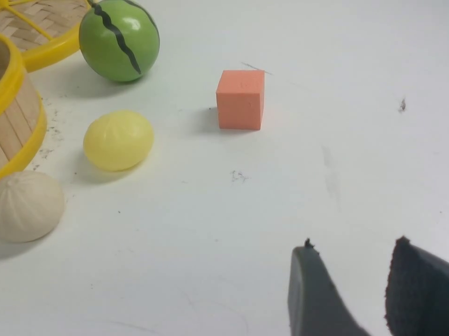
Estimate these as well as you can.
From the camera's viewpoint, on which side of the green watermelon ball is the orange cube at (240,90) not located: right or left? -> left
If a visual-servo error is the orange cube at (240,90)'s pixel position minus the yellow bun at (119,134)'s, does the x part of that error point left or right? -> right
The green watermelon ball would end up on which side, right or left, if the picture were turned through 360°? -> left
